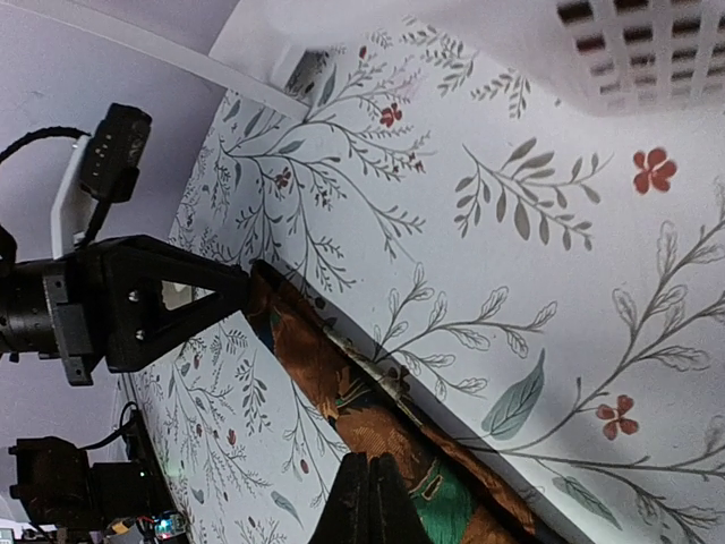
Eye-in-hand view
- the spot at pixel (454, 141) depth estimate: 16 cm
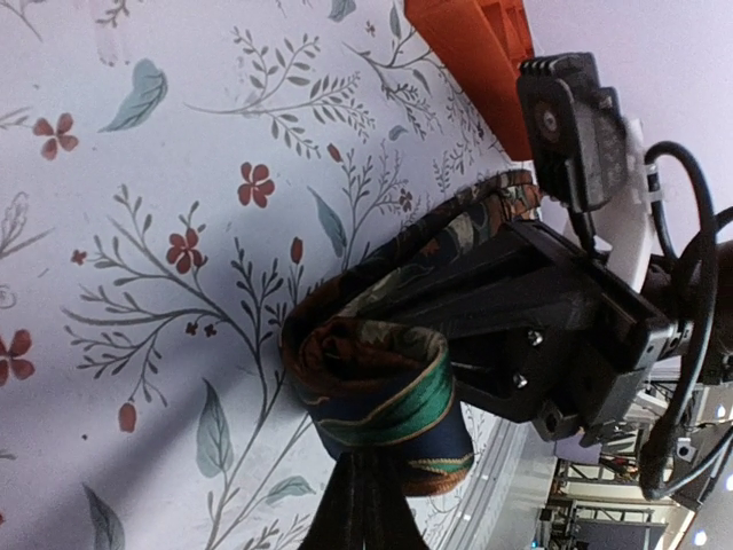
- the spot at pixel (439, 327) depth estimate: 13 cm
